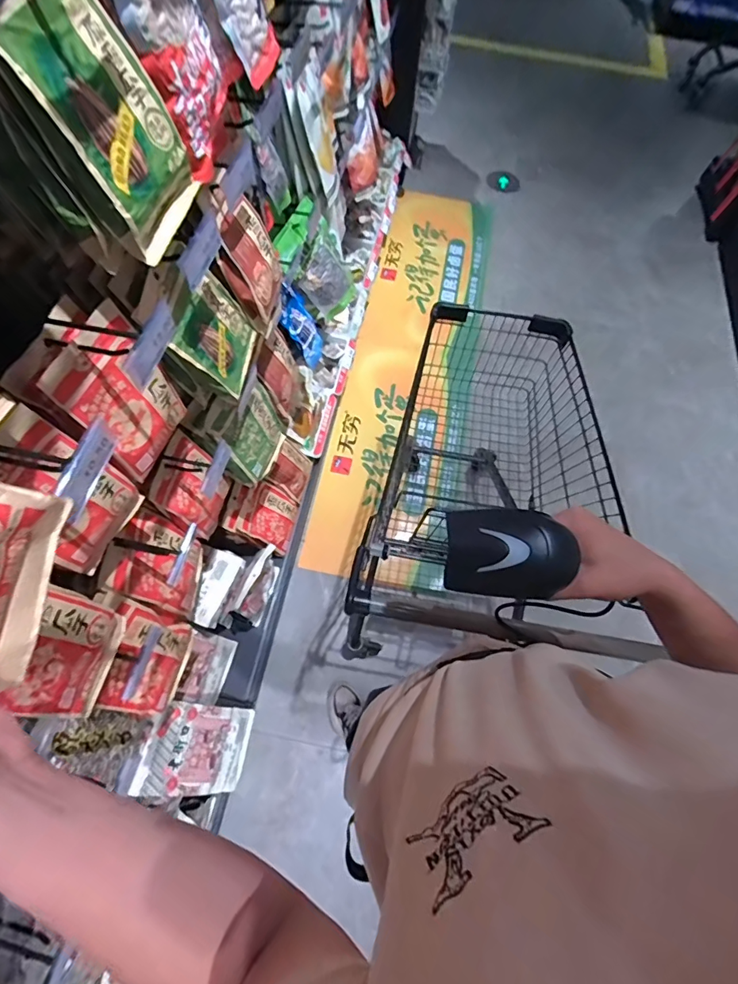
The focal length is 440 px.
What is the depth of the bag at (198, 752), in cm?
102.1
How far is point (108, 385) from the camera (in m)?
0.589
